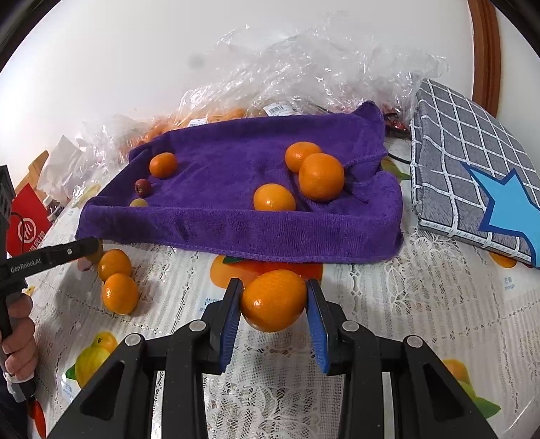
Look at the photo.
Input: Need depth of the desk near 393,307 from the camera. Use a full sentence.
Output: The desk near 393,307 is at a depth of 0.12m.
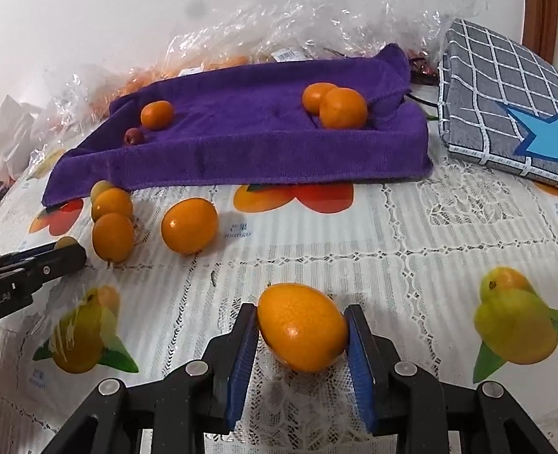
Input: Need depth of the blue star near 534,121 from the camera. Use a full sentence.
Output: The blue star near 534,121 is at a depth of 0.21m.
